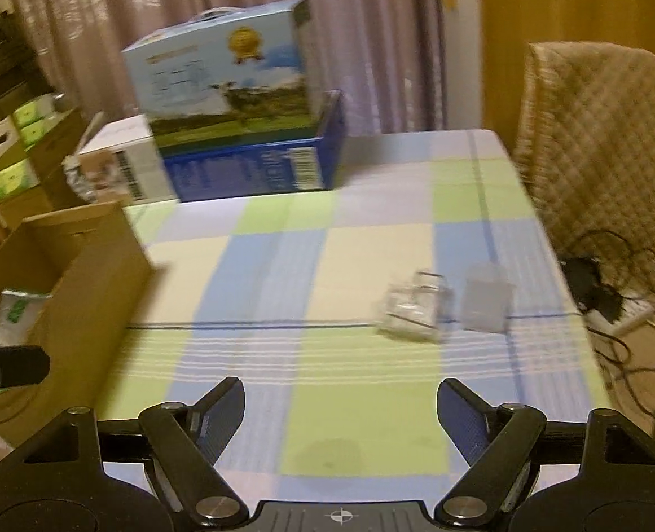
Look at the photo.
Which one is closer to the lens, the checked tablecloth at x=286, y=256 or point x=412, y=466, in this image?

Point x=412, y=466, by the look of it.

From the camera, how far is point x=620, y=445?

Looks like 2.6 inches.

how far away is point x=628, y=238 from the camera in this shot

29.1 inches from the camera.

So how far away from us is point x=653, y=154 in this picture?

Roughly 24.5 inches from the viewpoint.

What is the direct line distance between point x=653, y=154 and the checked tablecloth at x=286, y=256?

Just about 28.5 inches.

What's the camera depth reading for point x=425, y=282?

Around 18.9 inches.

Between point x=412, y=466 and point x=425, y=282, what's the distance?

My estimate is 8.6 inches.

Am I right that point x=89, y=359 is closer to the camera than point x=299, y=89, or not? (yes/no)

Yes

